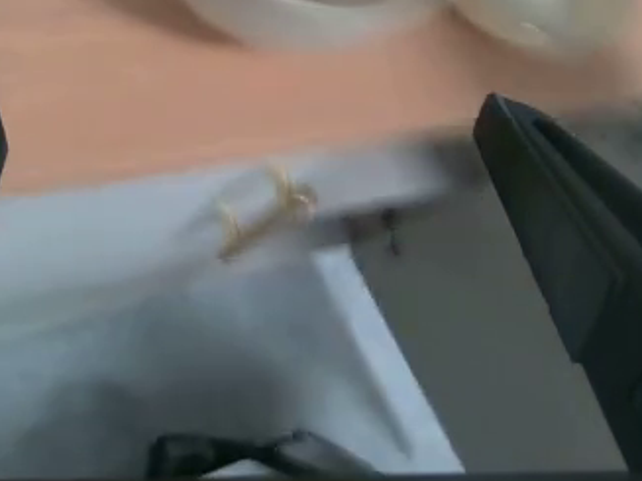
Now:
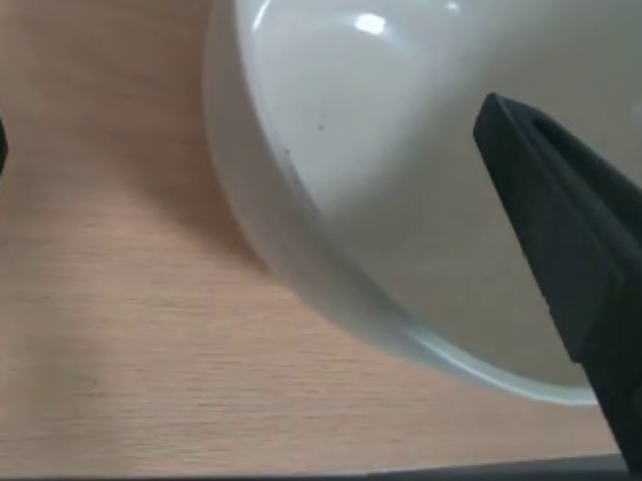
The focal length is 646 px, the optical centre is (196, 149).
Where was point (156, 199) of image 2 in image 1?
[135, 10]
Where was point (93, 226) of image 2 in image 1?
[103, 29]
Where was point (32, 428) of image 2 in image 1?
[101, 129]
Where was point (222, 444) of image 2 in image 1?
[207, 127]
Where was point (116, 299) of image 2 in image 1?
[127, 62]
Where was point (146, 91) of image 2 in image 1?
out of view
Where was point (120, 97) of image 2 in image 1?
out of view
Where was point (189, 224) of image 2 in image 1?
[157, 20]
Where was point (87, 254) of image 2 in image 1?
[104, 43]
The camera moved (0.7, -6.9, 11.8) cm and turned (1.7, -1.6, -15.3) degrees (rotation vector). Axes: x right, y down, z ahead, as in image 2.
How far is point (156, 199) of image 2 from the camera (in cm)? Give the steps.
Same point in image 1: (135, 10)
Lens distortion: small
Without the rotation = (135, 10) rotated by (-1.7, 1.6, 15.3) degrees = (189, 21)
Parallax in y = 21 − 199 = -178 px
Pixels from centre = 21 − 149 = -128 px
Depth = (focal length × move down − pixels from centre × move ahead) / parallax = (646 × (-6.9) − (-128) × 11.8) / (-178) = (-4457.4 − (-1510.4)) / (-178) = -2947 / (-178) = 16.6 cm
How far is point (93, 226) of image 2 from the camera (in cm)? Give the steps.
Same point in image 1: (103, 29)
Lens distortion: small
Without the rotation = (103, 29) rotated by (-1.7, 1.6, 15.3) degrees = (154, 31)
Parallax in y = 31 − 226 = -195 px
Pixels from centre = 31 − 149 = -118 px
Depth = (focal length × move down − pixels from centre × move ahead) / parallax = (646 × (-6.9) − (-118) × 11.8) / (-195) = (-4457.4 − (-1392.4)) / (-195) = -3065 / (-195) = 15.7 cm
